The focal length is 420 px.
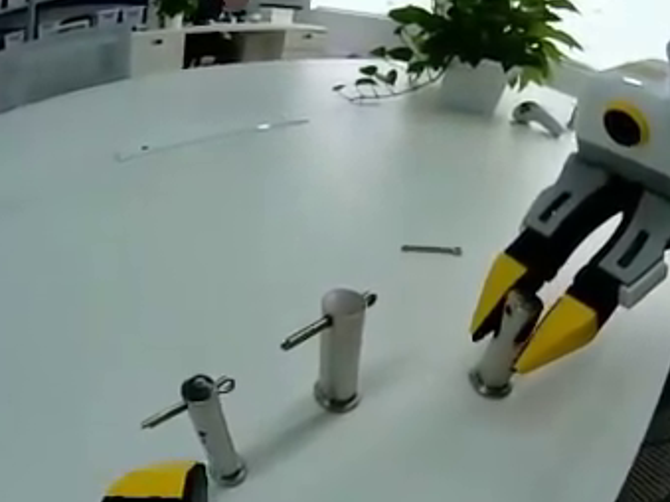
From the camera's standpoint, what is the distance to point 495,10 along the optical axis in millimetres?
712

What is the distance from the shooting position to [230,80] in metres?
0.887

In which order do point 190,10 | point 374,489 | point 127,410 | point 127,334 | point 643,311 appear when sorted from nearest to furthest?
point 374,489 → point 127,410 → point 127,334 → point 643,311 → point 190,10

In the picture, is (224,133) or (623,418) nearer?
(623,418)

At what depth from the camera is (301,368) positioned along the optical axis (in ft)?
0.757

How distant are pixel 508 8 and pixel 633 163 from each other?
28.23 inches

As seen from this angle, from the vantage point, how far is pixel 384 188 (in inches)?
17.44

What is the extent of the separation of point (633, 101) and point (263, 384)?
0.783 ft

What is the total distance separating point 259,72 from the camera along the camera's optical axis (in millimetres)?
1002

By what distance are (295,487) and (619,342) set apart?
0.838 ft

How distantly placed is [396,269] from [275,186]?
17.2cm

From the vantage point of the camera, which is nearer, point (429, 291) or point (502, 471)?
point (502, 471)

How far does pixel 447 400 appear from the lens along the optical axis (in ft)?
0.707

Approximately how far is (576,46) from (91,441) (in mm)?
919

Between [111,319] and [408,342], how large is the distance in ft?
0.647

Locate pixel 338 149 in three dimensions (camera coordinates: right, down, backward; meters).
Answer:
(0.002, -0.131, -0.534)

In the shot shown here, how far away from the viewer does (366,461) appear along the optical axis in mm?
182

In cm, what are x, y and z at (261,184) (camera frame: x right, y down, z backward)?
(-7.7, -6.8, -42.6)

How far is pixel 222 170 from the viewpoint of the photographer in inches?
17.78

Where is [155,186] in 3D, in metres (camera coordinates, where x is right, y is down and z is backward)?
(-0.191, -0.068, -0.409)

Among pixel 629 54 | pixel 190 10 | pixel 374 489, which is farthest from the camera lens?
pixel 190 10

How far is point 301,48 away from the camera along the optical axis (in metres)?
3.120

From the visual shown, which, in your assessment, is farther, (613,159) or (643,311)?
(643,311)
